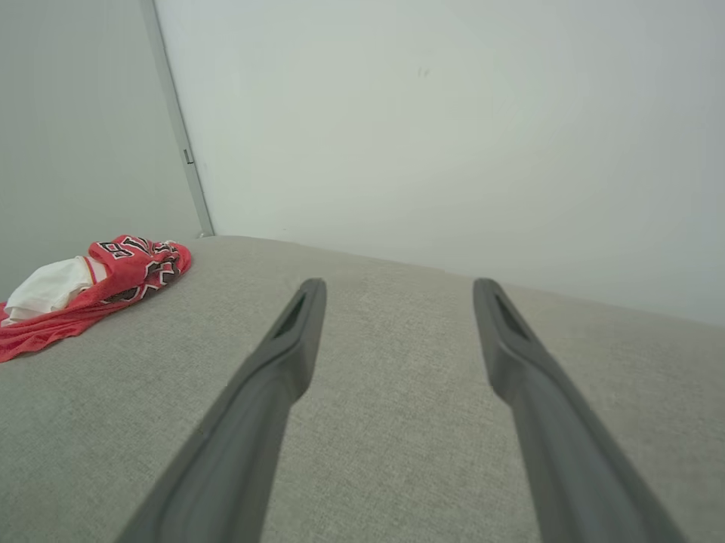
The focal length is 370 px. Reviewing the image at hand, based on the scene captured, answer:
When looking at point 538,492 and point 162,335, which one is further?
point 162,335

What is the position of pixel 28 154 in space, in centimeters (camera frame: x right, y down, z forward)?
(-62.6, -22.0, 71.0)

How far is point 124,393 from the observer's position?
315mm

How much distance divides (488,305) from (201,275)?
49.0 cm

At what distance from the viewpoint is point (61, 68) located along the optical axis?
2.367 feet

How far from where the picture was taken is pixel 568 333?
330 mm

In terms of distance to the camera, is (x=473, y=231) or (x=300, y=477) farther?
(x=473, y=231)

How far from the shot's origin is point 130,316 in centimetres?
42.5

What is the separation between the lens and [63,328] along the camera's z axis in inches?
15.92

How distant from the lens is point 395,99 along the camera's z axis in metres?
0.620

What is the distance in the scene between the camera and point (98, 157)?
0.806 metres

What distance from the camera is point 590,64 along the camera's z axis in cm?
45.2

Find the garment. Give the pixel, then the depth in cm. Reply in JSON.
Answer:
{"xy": [80, 283], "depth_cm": 42.5}

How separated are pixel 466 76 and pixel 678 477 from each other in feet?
1.799

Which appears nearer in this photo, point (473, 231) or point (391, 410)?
point (391, 410)

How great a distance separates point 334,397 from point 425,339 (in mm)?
102

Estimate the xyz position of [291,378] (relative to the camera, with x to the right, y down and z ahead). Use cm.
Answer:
(-1.6, 2.4, 8.4)

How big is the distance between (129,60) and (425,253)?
2.503 ft
